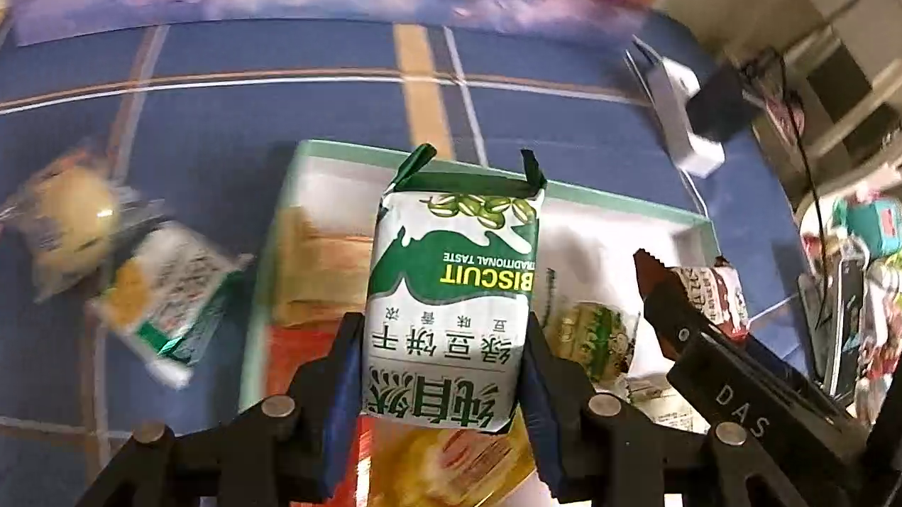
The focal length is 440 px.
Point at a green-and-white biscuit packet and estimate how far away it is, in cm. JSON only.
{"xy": [455, 294], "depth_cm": 10.1}
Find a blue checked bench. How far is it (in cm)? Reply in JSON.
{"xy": [225, 109], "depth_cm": 25.7}
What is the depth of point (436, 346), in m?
0.10
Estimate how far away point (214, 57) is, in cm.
27.3
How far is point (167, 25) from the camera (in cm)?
27.7
